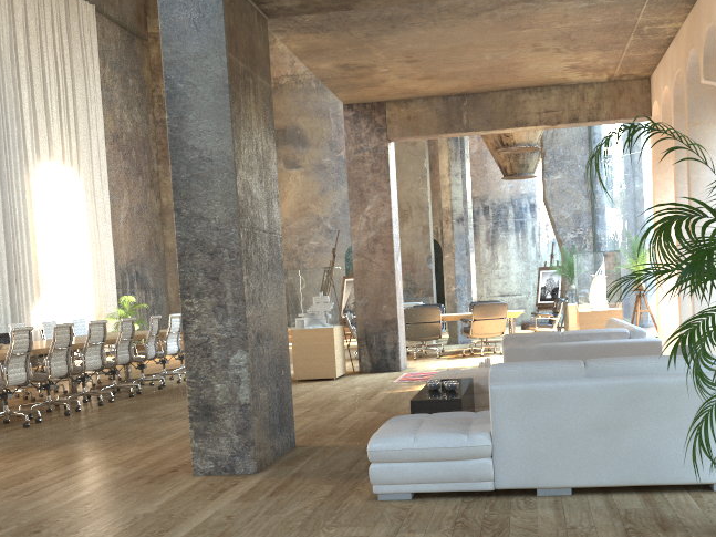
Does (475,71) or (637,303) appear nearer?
(475,71)

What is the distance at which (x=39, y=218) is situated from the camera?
21280mm

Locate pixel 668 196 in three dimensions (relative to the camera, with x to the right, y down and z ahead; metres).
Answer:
(4.28, -0.98, 13.44)

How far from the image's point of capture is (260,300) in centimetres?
681

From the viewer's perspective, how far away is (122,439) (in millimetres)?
8551

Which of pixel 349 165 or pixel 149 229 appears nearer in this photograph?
pixel 349 165

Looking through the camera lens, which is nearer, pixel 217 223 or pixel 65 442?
pixel 217 223

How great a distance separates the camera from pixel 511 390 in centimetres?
518

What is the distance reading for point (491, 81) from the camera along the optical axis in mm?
13147

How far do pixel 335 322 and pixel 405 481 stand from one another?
24560mm

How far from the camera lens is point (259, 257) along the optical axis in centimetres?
686

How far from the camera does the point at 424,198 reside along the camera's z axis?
68.7 feet

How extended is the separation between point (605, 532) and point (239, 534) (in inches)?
69.9

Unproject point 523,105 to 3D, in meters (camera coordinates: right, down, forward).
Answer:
(2.31, -2.24, 13.75)

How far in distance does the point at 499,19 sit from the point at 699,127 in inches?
98.5

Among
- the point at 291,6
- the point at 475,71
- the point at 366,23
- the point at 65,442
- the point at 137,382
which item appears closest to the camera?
the point at 291,6

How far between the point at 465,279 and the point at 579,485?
1500 centimetres

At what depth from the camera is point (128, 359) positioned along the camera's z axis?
12868 millimetres

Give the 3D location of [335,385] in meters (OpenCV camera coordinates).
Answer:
(-0.28, 1.50, 12.37)

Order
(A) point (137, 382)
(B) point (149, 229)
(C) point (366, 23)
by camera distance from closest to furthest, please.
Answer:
(C) point (366, 23) → (A) point (137, 382) → (B) point (149, 229)

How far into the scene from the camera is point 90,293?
2339 centimetres

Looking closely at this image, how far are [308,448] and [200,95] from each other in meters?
2.69

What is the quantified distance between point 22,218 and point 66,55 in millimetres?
4813
